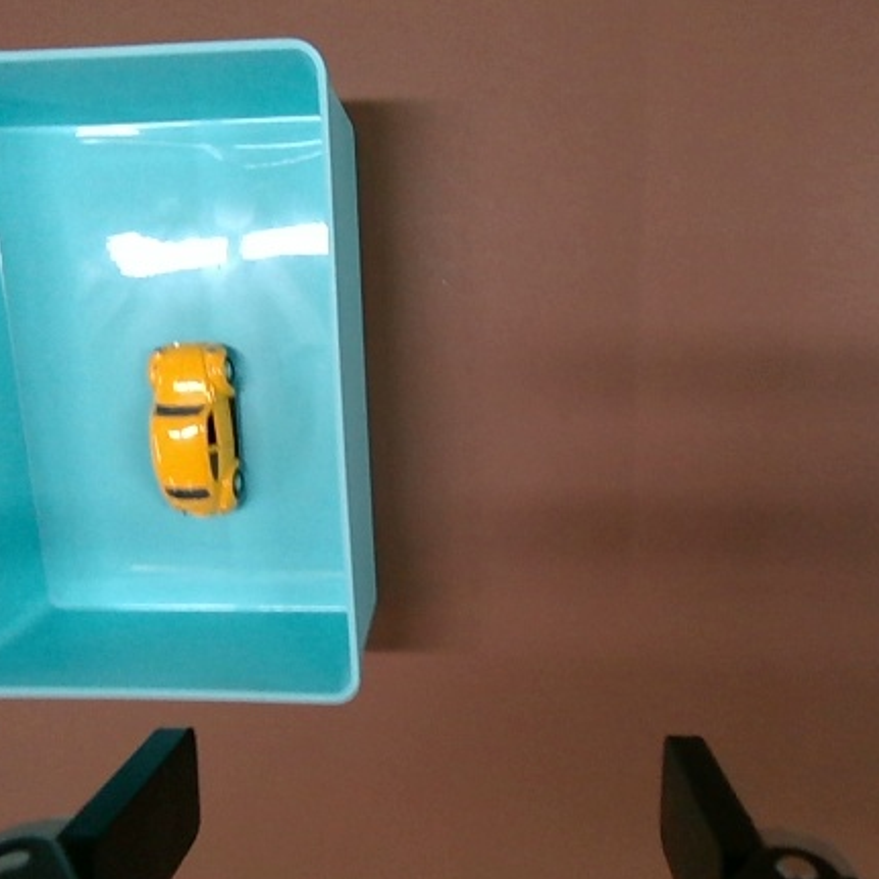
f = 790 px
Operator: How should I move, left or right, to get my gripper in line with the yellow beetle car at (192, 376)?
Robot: That's left.
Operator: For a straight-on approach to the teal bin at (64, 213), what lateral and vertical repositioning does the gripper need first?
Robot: Slide 239 mm to the left and 195 mm up.
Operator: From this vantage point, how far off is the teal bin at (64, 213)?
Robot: The depth is 467 mm.
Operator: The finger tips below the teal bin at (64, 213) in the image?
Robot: Yes.
